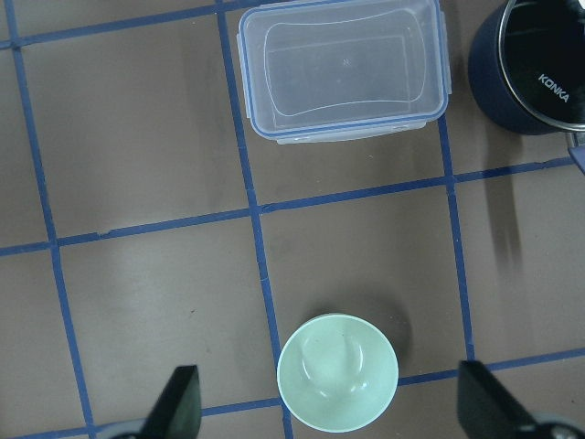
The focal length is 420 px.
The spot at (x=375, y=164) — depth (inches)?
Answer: Close to 19.9 inches.
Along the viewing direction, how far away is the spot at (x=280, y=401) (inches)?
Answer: I'd estimate 20.8 inches.
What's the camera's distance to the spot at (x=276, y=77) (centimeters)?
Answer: Maybe 43.9 centimeters.
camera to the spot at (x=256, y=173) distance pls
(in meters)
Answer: Looks like 0.506 meters.
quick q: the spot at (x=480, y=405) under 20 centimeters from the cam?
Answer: yes
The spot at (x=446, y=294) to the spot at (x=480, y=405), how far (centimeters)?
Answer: About 41.3 centimeters apart.
